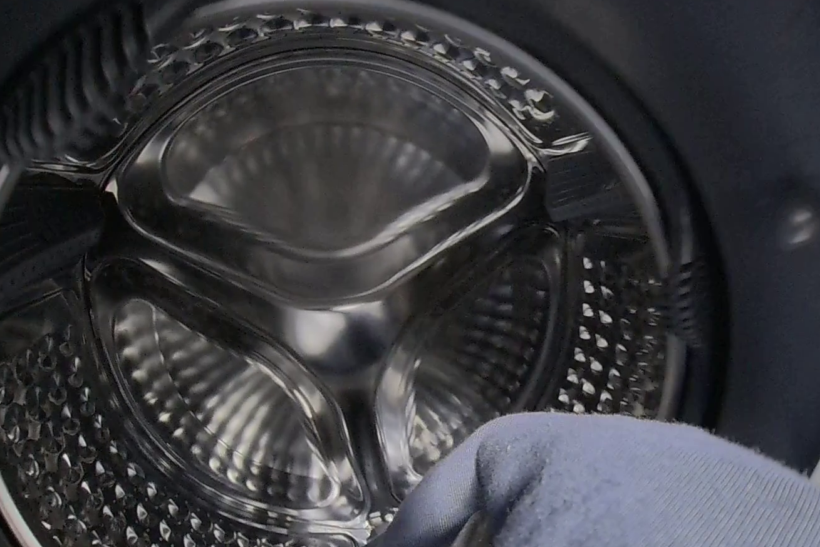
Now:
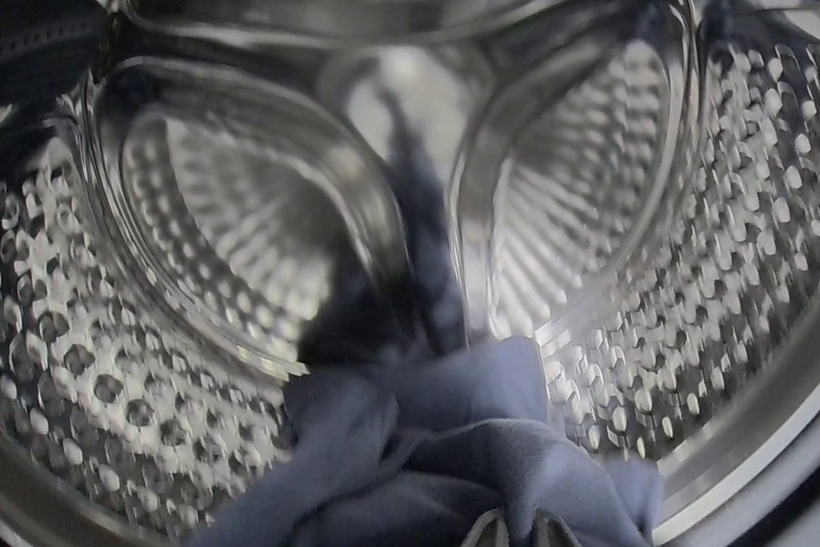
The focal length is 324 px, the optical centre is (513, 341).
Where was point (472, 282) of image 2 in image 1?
[391, 450]
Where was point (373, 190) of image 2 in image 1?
[319, 395]
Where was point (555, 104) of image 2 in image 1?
[451, 323]
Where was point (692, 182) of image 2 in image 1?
[561, 365]
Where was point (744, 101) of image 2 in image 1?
[596, 308]
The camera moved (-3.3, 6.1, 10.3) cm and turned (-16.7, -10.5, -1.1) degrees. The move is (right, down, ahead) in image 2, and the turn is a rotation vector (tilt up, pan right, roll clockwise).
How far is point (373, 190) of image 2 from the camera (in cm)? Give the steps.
Match in image 1: (319, 395)
Lens distortion: too large to triangulate
Estimated depth: about 19.1 cm
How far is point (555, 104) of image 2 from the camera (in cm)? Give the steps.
Match in image 1: (451, 323)
Lens distortion: too large to triangulate
Estimated depth: about 20.0 cm
